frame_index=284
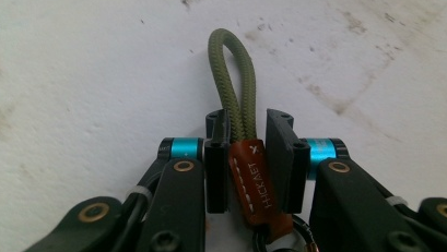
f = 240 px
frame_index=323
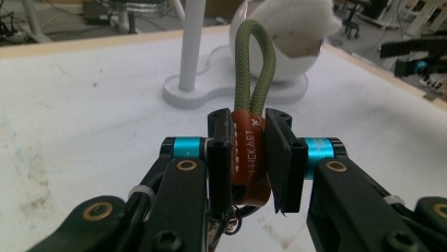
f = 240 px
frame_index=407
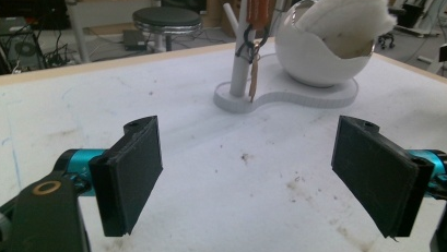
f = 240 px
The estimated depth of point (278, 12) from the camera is 2318 millimetres.
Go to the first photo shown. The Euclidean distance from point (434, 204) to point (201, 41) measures 130 millimetres.
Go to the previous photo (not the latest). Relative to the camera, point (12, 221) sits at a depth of 163 millimetres.
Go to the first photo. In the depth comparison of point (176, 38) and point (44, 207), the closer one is point (44, 207).
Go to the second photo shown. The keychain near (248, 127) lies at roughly 109 millimetres from the camera.
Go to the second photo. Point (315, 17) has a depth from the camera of 283 millimetres.
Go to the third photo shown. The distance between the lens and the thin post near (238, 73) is 287 millimetres.
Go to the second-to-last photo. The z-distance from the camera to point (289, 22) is 288 millimetres.
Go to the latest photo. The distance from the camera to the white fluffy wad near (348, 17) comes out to 275 millimetres.
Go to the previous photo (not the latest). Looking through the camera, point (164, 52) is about 393 millimetres away.
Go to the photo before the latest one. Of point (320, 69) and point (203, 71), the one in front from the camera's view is point (203, 71).
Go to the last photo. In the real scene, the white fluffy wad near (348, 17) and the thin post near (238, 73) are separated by 145 millimetres, point to point.
